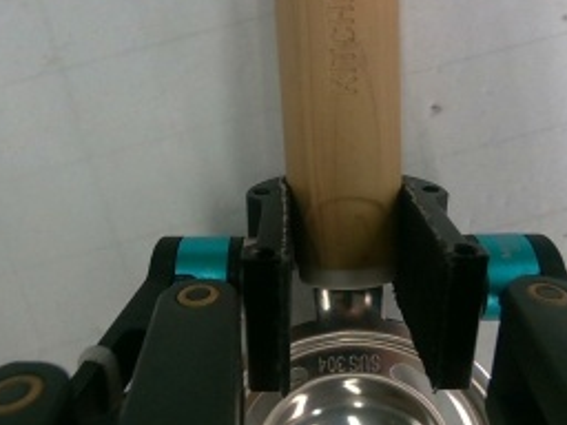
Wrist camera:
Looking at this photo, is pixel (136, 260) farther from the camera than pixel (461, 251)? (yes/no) yes
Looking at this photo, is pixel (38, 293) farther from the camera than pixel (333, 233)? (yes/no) yes
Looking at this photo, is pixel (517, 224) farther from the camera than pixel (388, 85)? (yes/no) yes
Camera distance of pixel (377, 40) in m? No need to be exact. Estimated at 0.08 m.
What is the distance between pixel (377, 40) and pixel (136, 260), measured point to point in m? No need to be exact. About 0.07 m, straight-line.
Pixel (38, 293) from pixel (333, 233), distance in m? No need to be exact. Straight line: 0.07 m.
